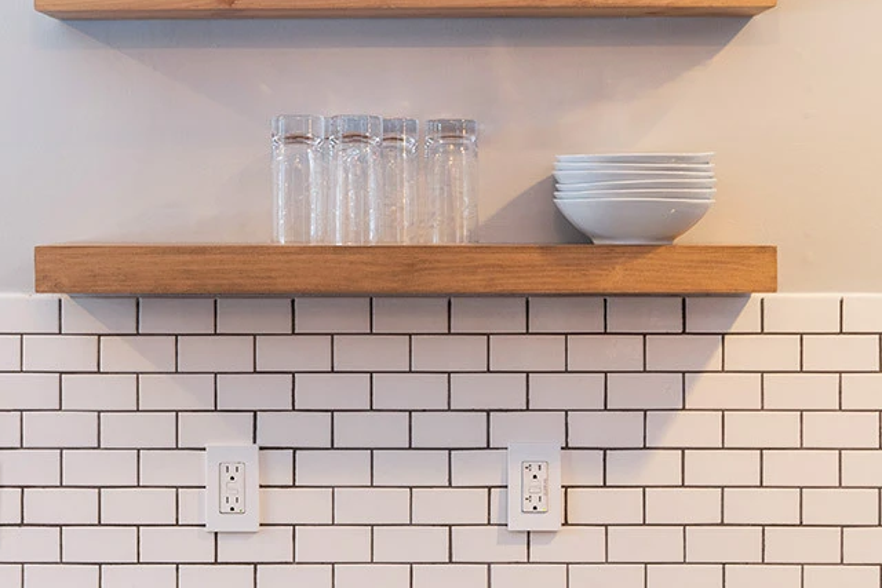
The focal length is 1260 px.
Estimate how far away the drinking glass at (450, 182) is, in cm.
166.8
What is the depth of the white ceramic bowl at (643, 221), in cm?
158.1
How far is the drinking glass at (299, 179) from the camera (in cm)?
166.4
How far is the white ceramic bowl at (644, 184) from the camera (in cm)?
156.6
